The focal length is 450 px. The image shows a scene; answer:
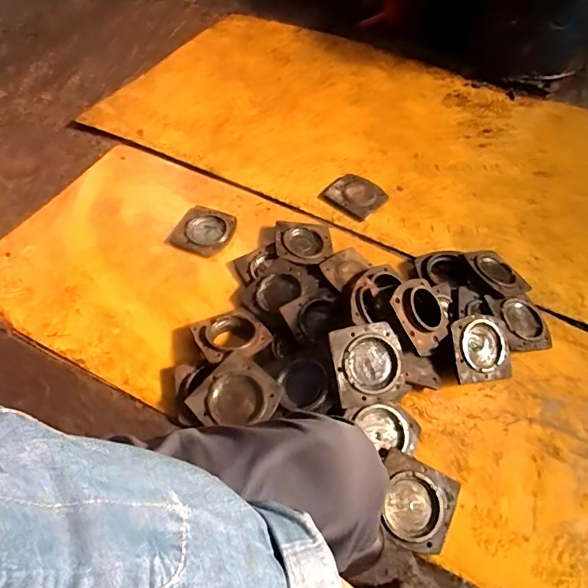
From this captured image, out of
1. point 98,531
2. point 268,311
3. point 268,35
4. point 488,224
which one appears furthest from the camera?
point 268,35

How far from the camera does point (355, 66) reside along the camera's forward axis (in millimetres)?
1875

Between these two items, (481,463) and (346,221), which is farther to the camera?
(346,221)

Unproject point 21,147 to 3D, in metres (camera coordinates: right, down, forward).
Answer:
(-0.972, -0.523, 1.589)

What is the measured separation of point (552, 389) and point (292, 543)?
36.81 inches

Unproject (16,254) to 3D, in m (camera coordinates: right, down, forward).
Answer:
(-0.770, -0.111, 1.234)

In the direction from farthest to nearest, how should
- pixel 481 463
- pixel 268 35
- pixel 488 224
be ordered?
pixel 268 35 → pixel 488 224 → pixel 481 463

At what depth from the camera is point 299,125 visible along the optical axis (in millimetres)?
1571

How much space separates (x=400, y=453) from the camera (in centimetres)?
85.5

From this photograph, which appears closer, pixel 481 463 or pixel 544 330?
pixel 481 463

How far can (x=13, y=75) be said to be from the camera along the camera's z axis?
1966mm

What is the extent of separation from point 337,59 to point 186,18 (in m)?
0.860

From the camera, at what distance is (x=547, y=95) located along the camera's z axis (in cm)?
177.9

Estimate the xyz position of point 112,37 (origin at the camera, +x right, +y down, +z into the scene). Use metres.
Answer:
(-0.828, -1.171, 2.032)

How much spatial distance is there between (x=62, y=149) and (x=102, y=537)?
64.86 inches

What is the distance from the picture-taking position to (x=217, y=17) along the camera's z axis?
2302 millimetres

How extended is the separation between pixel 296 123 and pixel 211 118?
1.000ft

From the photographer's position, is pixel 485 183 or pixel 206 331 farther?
pixel 485 183

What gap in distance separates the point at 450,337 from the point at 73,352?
33.74 inches

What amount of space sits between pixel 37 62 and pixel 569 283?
225.8 centimetres

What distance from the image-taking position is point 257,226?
1.244 metres

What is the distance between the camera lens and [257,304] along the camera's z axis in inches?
41.71

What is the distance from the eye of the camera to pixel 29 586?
5.66 inches
